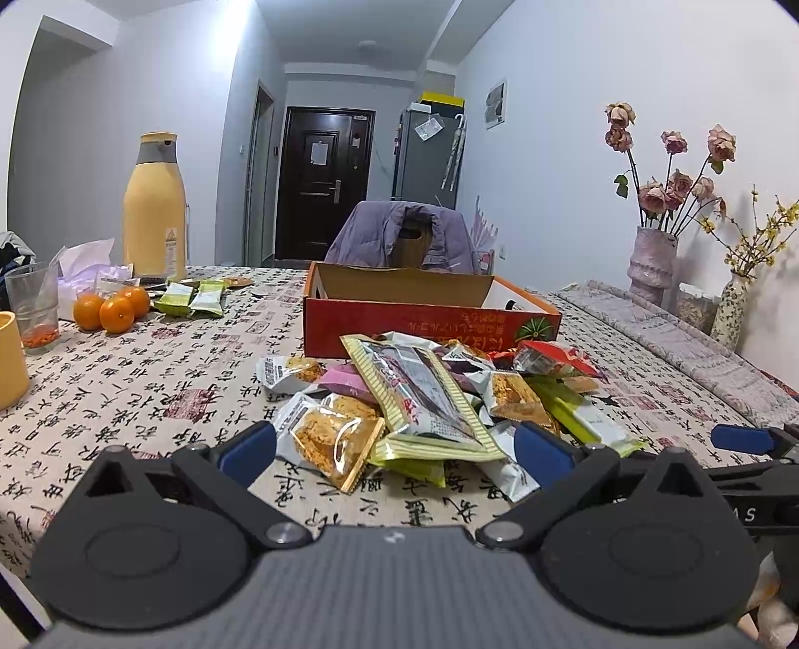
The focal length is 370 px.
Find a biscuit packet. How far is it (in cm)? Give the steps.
Pixel: (287, 375)
Opposite edges: (256, 373), (321, 376)
Apparent span = sqrt((321 - 256)^2 + (376 - 373)^2) = 65 px
Actual span: about 6.2 cm
Depth = focal length * actual span / apparent span = 370 * 6.2 / 65 = 35.3 cm
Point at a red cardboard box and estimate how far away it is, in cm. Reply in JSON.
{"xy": [489, 314], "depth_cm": 43.9}
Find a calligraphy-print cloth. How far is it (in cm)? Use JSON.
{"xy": [162, 386], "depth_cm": 31.6}
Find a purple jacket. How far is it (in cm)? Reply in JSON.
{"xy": [367, 237], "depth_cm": 140.0}
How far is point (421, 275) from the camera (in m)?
0.640
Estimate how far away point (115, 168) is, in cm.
224.3
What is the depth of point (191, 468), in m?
0.075
